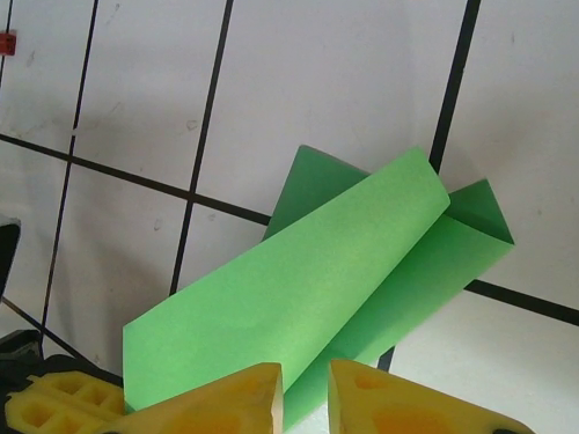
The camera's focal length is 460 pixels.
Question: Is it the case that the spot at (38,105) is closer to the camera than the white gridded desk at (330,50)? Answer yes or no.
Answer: No

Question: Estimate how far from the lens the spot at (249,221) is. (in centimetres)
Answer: Around 17.9 centimetres

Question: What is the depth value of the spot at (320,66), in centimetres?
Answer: Around 16.3 centimetres

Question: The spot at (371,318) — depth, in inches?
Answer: Around 5.6 inches

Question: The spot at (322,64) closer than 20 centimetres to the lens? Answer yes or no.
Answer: Yes

